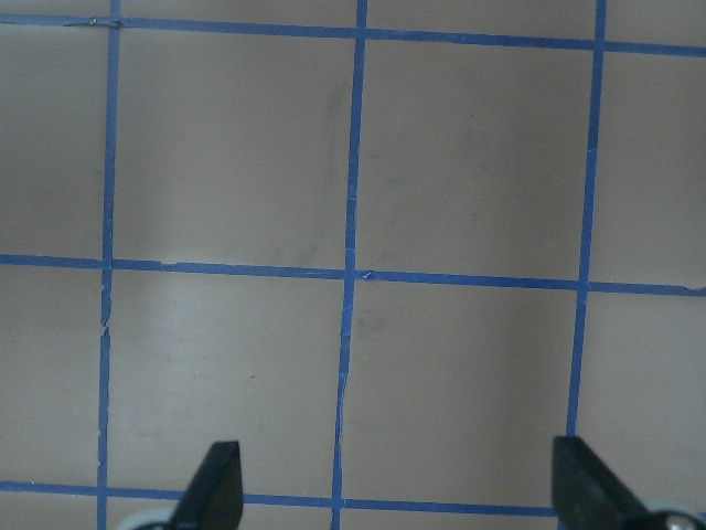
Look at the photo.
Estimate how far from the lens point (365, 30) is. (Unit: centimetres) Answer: The depth is 50.3 centimeters.
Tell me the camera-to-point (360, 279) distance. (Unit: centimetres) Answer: Maybe 51.8 centimeters.
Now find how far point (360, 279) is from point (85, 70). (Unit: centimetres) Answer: Best guess: 34.2 centimeters.
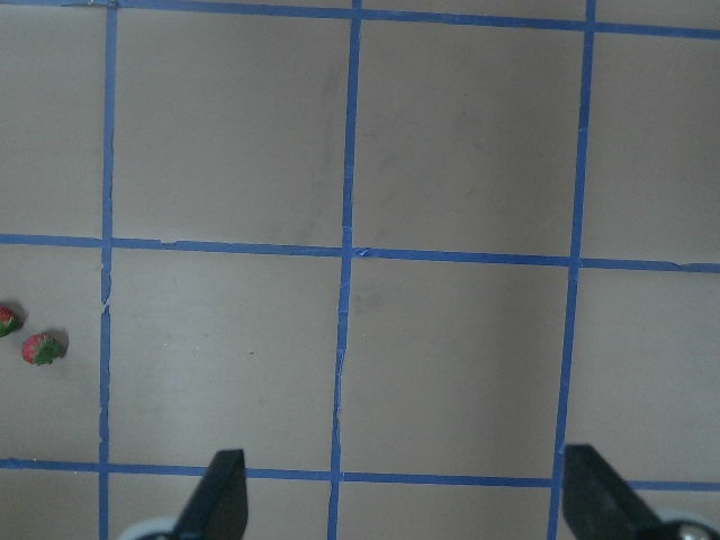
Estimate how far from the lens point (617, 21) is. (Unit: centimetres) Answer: The depth is 52.6 centimeters.
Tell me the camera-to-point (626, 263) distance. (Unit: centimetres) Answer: Maybe 54.3 centimeters.
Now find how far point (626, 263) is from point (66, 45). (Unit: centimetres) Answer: Best guess: 60.9 centimeters.
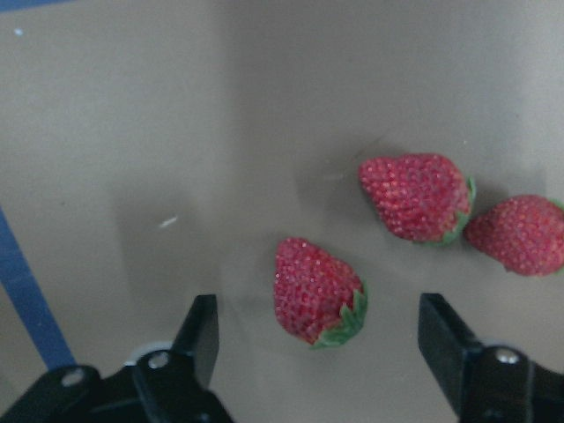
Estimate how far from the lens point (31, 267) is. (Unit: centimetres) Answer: The depth is 13.1 centimeters.
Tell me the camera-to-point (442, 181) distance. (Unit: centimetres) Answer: Maybe 12.8 centimeters.
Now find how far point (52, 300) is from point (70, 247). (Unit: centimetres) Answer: Best guess: 2.1 centimeters.
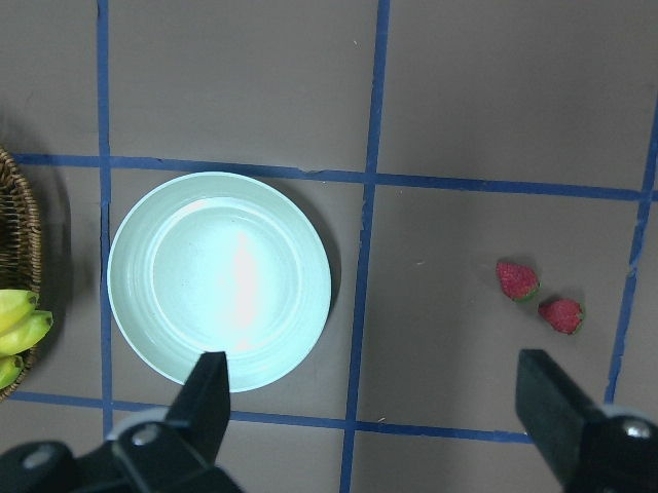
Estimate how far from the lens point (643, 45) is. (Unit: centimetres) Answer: The depth is 39.3 centimeters.
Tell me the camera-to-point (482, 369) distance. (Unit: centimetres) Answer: Maybe 44.8 centimeters.
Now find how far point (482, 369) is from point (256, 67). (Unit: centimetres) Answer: Best guess: 33.8 centimeters.
